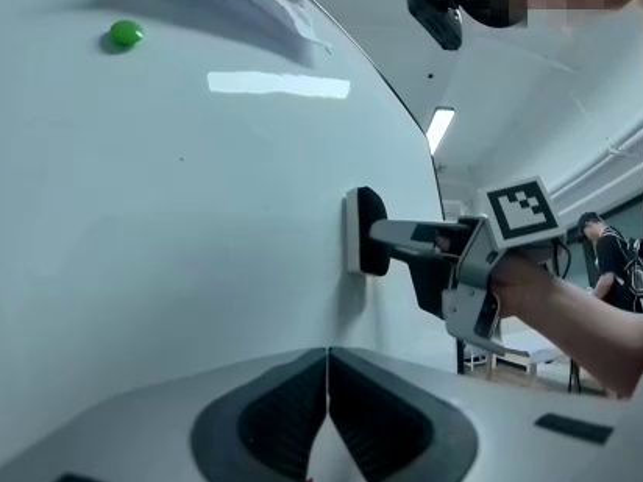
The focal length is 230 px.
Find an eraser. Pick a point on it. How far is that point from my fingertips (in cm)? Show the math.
Where the fingertips would meet: at (340, 342), depth ≈ 11.0 cm
Eraser: at (364, 231), depth ≈ 28.4 cm
Ahead = object depth − fingertip depth = 28.4 − 11.0 = 17.4 cm
Right of the fingertips ≈ 4.1 cm
Down from the fingertips ≈ -5.8 cm
Straight-line distance = √(ahead² + right² + down²) = √(17.4² + 4.1² + (-5.8)²) = 18.8 cm
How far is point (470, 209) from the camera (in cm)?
381.3
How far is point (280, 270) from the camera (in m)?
0.21
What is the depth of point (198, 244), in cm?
15.9
